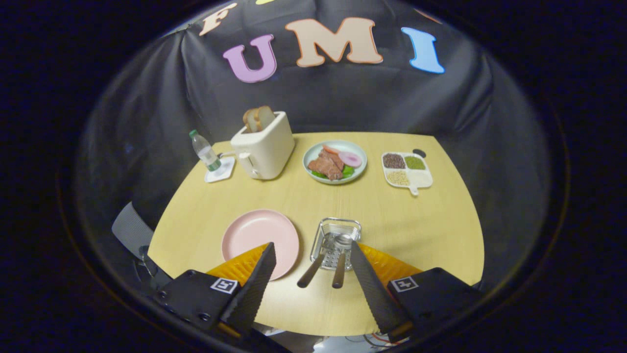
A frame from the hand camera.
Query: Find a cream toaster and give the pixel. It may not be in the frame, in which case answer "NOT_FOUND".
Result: (264, 144)
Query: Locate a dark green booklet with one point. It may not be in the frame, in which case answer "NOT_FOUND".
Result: NOT_FOUND
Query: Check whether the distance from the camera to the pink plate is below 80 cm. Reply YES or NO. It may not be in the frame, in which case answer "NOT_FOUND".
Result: YES
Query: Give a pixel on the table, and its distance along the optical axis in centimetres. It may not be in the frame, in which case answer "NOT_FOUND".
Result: (392, 230), 33.7 cm
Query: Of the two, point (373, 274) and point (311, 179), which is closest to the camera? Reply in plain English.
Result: Point (373, 274).
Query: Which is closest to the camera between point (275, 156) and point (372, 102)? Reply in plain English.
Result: Point (275, 156), by the look of it.
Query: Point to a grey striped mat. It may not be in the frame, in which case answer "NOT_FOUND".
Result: NOT_FOUND
